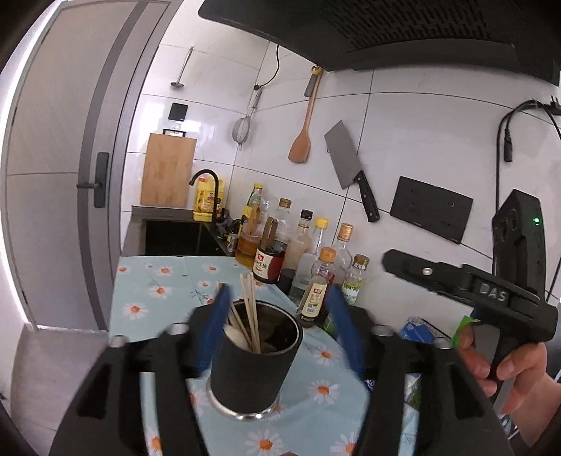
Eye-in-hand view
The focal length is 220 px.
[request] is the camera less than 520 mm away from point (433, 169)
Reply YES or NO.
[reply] YES.
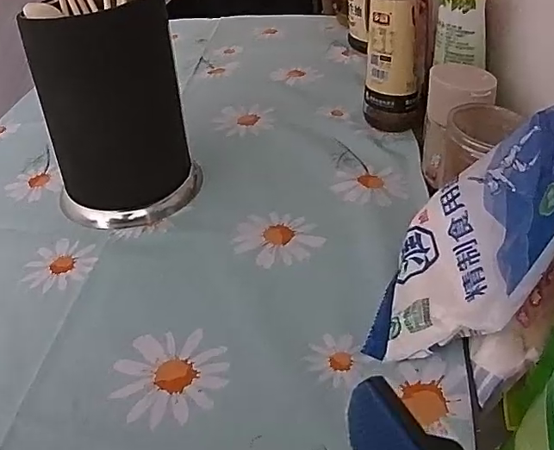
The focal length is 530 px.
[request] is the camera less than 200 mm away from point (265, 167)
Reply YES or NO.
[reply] NO.
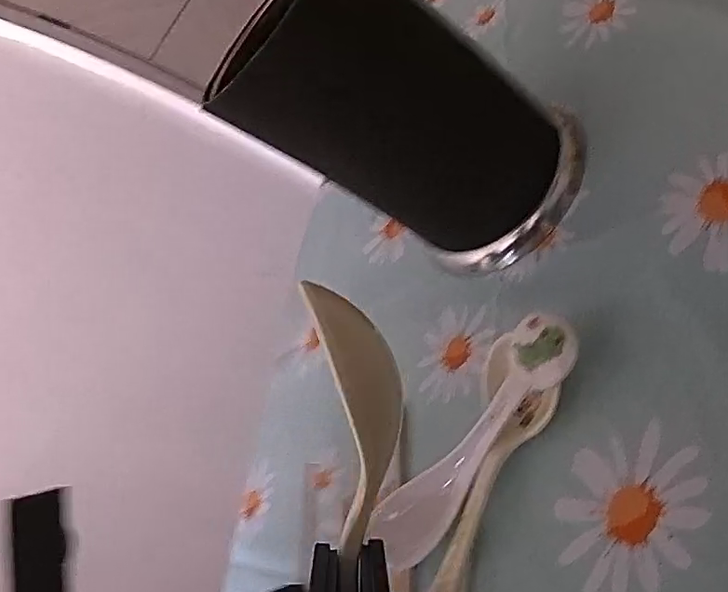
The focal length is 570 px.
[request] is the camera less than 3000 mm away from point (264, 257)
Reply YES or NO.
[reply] YES.
